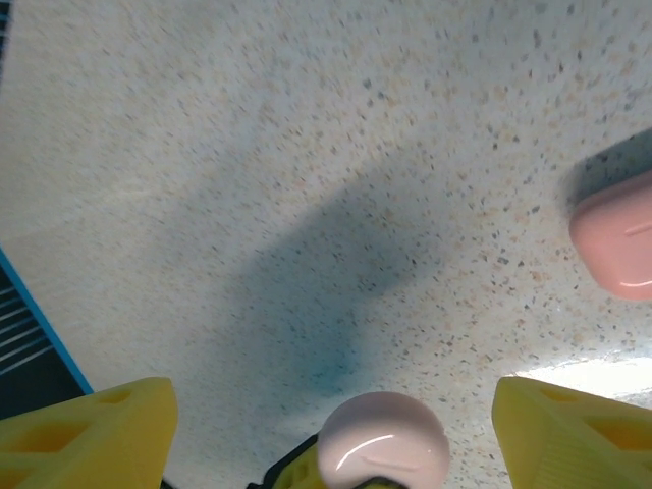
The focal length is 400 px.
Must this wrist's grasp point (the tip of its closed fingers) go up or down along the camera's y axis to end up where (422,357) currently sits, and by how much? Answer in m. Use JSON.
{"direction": "down", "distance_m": 0.028}

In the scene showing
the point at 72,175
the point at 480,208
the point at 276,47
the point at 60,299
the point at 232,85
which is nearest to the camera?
the point at 480,208

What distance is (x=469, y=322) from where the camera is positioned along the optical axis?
20.7 centimetres

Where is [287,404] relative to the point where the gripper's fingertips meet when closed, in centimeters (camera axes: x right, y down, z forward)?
(-3.4, 9.2, 23.0)

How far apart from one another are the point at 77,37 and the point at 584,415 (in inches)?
14.91

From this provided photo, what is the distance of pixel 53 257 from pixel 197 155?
0.328 metres

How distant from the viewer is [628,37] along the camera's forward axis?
5.33 inches

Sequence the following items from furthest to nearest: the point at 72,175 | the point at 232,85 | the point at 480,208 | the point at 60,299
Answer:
the point at 60,299 → the point at 72,175 → the point at 232,85 → the point at 480,208

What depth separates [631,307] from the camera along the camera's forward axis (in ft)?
0.538

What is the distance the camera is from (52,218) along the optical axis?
44.2cm

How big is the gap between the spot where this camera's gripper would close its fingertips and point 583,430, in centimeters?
5.0

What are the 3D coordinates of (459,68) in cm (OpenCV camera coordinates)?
(5.6, -7.6, 16.7)

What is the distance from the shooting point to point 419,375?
0.781 feet

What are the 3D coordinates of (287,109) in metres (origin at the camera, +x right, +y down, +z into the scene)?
(-0.022, -0.077, 0.221)

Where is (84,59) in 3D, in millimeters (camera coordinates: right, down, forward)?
(-188, -146, 305)

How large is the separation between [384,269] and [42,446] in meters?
0.176

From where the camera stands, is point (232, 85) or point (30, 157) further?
point (30, 157)

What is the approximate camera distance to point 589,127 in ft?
0.492

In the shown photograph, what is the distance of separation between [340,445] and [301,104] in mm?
166

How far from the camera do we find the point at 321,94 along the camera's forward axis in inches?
8.12

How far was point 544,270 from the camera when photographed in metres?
0.178

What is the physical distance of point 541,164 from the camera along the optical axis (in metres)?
0.163

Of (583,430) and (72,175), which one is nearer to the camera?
(583,430)

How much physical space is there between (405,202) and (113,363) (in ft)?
1.502

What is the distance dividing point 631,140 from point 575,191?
0.025 m

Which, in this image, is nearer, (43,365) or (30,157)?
(30,157)

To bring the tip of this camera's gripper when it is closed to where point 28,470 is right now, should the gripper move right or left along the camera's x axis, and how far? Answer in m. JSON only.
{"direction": "left", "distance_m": 0.045}
